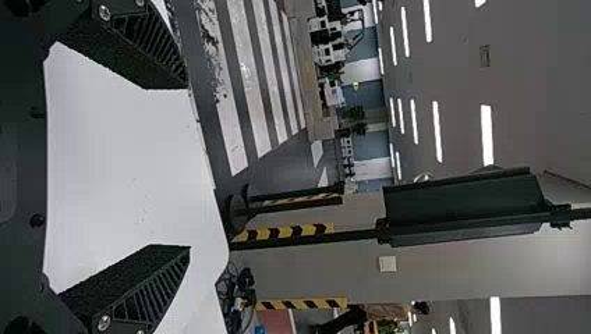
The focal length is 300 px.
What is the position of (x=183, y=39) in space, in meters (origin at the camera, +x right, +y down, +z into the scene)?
(-0.800, -0.865, 2.060)

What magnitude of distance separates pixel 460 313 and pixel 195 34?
257.71 inches

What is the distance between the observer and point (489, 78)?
3.550 metres

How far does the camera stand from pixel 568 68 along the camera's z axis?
228.5 centimetres

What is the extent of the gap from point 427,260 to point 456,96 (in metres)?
3.445

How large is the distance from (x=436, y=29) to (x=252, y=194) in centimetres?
457.6

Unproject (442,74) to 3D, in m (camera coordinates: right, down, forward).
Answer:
(2.520, -1.621, 5.336)

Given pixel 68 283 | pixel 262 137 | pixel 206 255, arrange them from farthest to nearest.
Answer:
pixel 262 137 → pixel 206 255 → pixel 68 283

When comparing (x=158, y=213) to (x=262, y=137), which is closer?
(x=158, y=213)

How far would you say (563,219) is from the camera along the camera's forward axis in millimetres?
1316

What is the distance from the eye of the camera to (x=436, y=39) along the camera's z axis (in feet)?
17.652

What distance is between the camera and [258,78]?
358.4cm

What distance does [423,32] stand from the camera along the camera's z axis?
20.446 feet

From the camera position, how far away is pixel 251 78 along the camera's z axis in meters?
3.325

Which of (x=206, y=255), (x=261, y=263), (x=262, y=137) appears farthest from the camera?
(x=262, y=137)

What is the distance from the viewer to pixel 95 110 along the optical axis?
395mm

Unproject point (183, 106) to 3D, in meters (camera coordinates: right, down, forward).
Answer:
(-0.231, -0.118, 0.598)

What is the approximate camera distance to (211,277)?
0.616 m

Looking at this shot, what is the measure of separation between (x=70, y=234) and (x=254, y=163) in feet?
9.048

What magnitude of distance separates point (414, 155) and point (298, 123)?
14.968 feet

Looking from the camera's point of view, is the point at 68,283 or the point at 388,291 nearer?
the point at 68,283

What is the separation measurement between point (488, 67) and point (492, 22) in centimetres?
48.7

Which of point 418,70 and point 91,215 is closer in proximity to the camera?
point 91,215
